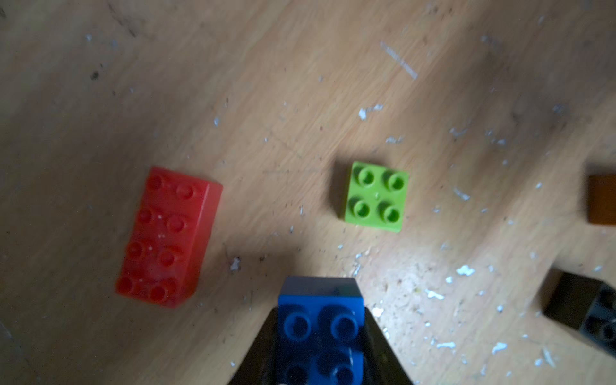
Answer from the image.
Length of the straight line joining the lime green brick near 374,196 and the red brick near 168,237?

10.7 cm

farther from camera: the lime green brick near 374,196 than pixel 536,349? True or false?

false

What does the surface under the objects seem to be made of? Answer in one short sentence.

It seems to be made of wood.

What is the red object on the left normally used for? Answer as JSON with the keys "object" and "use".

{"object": "toy building brick", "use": "joining with other bricks to build things in play"}

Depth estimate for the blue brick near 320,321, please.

7.7 cm

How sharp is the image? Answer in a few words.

Slightly soft and blurry

